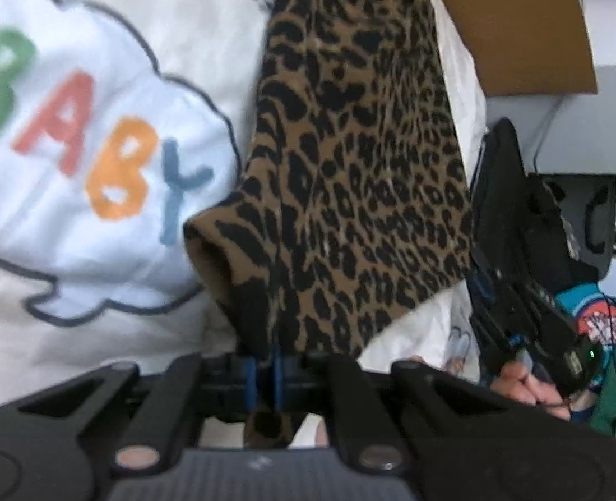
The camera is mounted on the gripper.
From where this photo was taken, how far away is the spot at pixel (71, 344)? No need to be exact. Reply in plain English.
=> The spot at pixel (71, 344) lies at roughly 0.15 m from the camera.
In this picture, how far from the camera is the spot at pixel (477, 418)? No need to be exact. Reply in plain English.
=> The distance between the lens and the spot at pixel (477, 418) is 0.07 m.
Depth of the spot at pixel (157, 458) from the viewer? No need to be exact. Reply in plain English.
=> From the lens, the spot at pixel (157, 458) is about 0.06 m away.
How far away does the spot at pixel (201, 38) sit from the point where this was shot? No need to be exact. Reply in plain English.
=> The range from the camera to the spot at pixel (201, 38) is 0.19 m.
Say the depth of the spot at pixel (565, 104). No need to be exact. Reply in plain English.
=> From the viewpoint of this photo, the spot at pixel (565, 104) is 0.57 m away.
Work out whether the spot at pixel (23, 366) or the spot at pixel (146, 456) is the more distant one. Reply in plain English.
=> Of the two, the spot at pixel (23, 366) and the spot at pixel (146, 456), the farther is the spot at pixel (23, 366).
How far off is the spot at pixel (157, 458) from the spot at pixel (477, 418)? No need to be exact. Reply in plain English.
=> The straight-line distance between the spot at pixel (477, 418) and the spot at pixel (157, 458) is 0.06 m.
